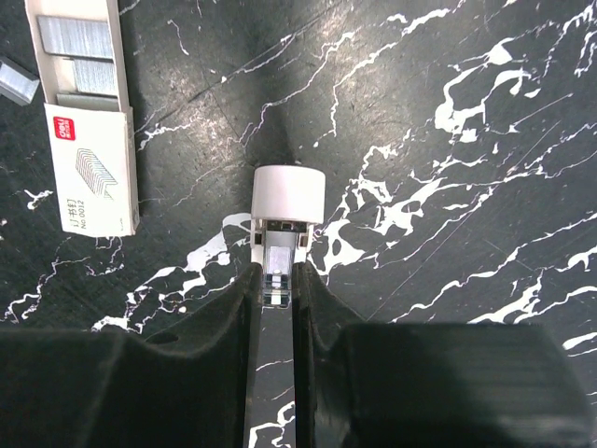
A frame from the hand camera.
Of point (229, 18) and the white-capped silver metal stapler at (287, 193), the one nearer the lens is the white-capped silver metal stapler at (287, 193).
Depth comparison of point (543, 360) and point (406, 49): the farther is point (406, 49).
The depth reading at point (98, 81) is 14 cm.
